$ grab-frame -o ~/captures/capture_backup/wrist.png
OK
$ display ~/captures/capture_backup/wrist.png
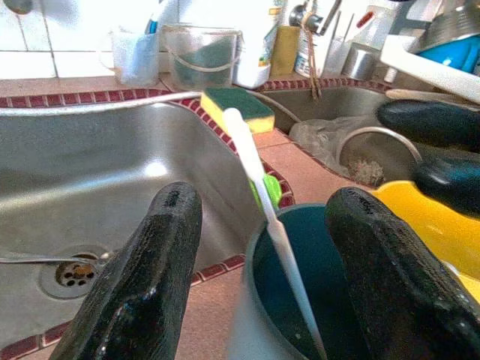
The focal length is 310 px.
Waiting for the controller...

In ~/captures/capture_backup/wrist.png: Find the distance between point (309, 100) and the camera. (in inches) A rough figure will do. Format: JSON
{"estimate_in": 25}

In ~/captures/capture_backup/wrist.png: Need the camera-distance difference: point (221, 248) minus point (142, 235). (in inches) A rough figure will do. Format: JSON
{"estimate_in": 14}

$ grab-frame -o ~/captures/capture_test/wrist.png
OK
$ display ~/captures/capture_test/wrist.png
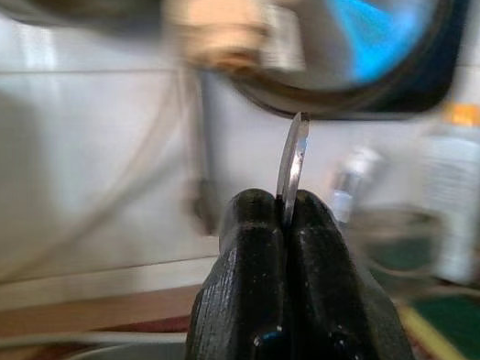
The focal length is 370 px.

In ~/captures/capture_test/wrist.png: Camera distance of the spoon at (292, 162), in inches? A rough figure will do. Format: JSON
{"estimate_in": 3}

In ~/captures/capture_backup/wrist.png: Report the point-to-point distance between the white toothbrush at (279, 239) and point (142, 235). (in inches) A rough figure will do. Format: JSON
{"estimate_in": 3}

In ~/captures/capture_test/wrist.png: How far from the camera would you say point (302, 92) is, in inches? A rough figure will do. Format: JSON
{"estimate_in": 15}

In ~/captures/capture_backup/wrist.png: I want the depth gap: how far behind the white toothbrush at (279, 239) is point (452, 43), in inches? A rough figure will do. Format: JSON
{"estimate_in": 21}

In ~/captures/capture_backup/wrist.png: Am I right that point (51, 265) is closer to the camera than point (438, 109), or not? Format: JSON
{"estimate": false}

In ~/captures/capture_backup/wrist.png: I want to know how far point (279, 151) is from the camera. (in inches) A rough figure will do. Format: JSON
{"estimate_in": 15}

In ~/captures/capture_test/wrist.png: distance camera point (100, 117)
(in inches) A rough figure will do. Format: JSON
{"estimate_in": 16}

